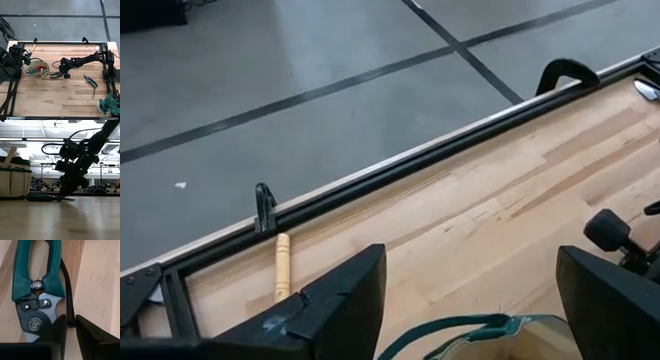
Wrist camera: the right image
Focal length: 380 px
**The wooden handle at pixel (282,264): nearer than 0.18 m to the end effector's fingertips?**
No

